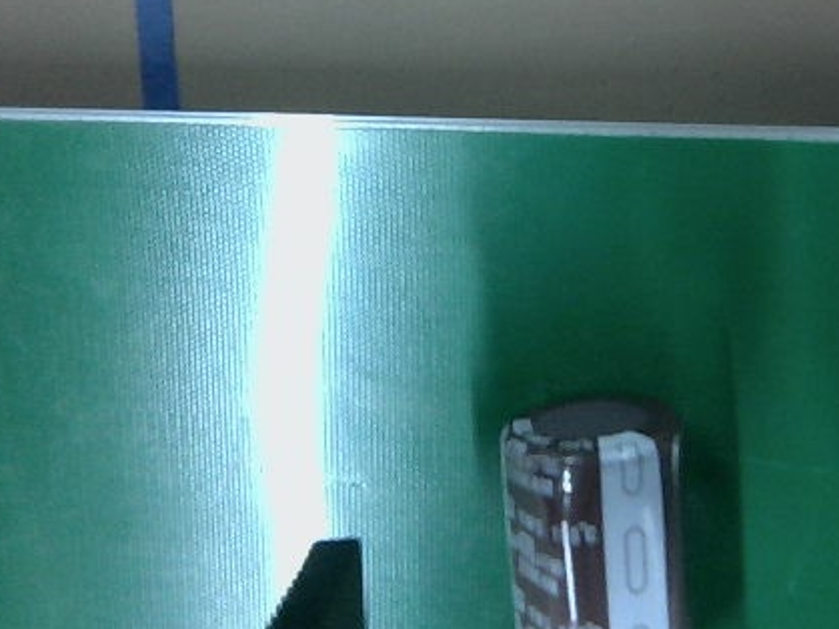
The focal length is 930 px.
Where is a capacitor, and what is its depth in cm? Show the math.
Position in the image: (589, 465)
Endpoints: (510, 554), (680, 546)
Apparent size = √((680 − 510)² + (554 − 546)²) = 170 px
Actual size ≈ 3.0 cm
Distance = focal length × actual size ÷ apparent size = 930 × 3.0 ÷ 170 = 16.4 cm
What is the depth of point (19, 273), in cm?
17.8
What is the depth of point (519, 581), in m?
0.162
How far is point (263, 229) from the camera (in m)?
0.170
